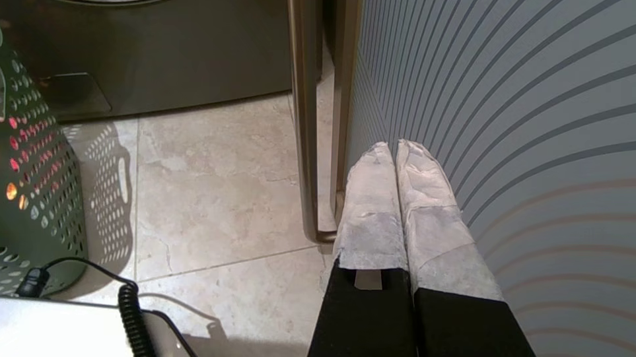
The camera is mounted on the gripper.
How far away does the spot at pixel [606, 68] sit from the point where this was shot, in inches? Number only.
6.0
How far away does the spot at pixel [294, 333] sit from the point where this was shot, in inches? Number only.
28.3
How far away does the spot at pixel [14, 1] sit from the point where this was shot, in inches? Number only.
27.9
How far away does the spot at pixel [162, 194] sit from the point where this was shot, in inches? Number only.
34.1
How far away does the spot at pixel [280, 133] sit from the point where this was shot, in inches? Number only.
37.1
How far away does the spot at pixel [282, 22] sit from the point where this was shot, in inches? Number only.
32.2
